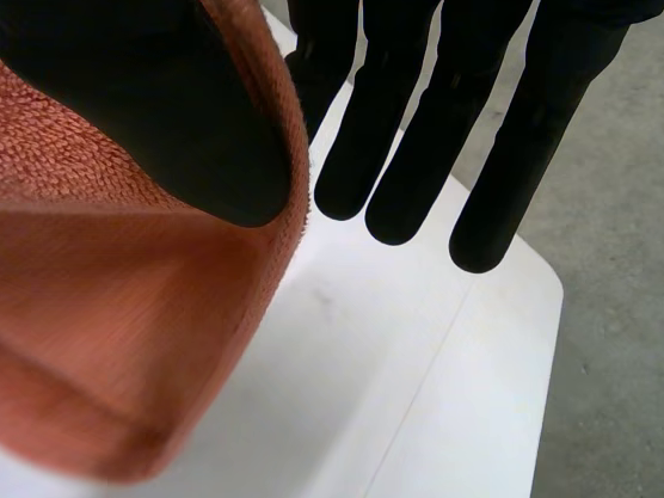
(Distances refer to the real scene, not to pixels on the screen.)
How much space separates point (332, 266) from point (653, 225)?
46.1 centimetres

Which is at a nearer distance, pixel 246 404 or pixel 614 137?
pixel 246 404

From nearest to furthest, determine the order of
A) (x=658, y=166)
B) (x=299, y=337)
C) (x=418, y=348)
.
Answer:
1. (x=299, y=337)
2. (x=418, y=348)
3. (x=658, y=166)

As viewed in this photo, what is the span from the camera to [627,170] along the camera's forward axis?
1.961 ft

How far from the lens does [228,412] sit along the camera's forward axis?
11.61 inches

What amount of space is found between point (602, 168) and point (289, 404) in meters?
0.524

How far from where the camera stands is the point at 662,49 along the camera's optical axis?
53.0 centimetres

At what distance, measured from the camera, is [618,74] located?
55.9cm

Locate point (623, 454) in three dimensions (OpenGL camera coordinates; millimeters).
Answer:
(491, -346, -778)

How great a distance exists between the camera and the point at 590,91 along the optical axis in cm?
58.0

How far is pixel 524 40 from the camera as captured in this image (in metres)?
0.585

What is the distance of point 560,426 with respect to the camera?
81.7 cm

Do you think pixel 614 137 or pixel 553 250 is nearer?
pixel 614 137

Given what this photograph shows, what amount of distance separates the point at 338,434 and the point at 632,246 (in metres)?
0.524

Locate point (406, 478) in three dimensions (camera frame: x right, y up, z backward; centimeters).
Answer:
(5.3, -16.4, -33.2)

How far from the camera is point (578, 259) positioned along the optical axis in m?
0.676

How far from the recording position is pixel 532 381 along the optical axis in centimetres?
48.1

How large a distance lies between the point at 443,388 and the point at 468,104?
0.327 metres

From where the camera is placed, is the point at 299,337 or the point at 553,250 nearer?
the point at 299,337

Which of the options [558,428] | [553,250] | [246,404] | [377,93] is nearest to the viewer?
[377,93]

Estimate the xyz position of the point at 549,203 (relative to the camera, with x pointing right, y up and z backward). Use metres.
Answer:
(0.307, 0.064, -0.661)

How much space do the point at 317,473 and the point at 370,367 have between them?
0.334ft

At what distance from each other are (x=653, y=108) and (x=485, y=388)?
0.402 m
